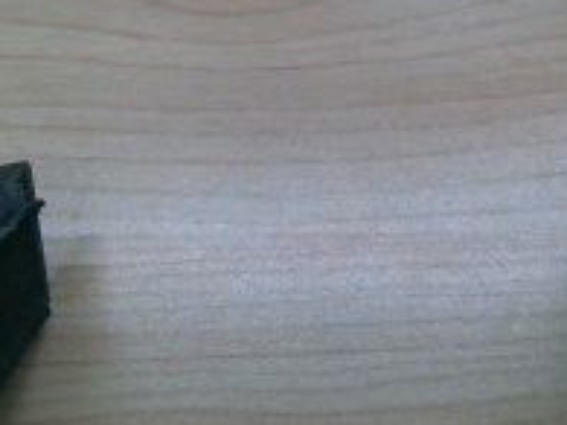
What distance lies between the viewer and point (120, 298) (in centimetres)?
9.7

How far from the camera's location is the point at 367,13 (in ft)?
0.380

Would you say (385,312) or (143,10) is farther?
(143,10)

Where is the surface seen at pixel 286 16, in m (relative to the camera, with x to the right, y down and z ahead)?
(0.001, -0.037, 0.116)

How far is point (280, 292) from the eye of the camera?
3.84 inches

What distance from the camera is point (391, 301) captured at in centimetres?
9.7

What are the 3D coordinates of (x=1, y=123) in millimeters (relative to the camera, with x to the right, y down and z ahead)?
(-49, -15, 108)

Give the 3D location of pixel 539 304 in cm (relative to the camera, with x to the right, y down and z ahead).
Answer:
(3.9, 1.4, 9.6)

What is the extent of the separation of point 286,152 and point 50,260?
41 millimetres

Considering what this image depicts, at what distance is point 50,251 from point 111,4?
4.9 centimetres

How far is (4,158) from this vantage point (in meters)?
0.106

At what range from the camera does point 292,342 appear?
9.5 centimetres

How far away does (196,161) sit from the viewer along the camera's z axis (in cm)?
10.5

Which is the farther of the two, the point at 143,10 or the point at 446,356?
the point at 143,10

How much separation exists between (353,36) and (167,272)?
2.12 inches

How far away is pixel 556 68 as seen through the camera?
0.111 metres

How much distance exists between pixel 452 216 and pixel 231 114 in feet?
0.134

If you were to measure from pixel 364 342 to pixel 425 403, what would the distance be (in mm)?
12

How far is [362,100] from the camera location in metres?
0.109

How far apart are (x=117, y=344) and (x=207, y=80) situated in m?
0.047
